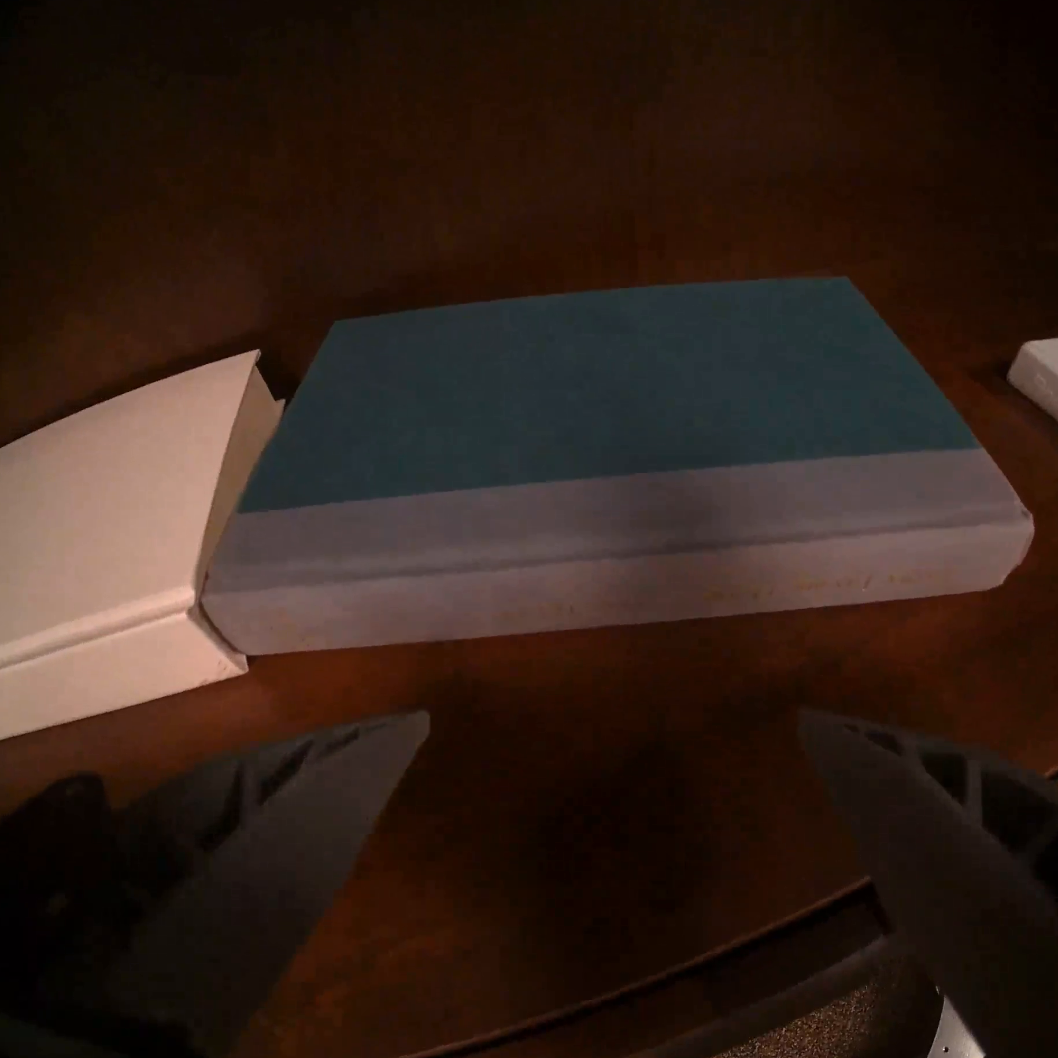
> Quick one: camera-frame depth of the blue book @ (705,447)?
173 millimeters.
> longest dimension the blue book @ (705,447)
237 millimeters.
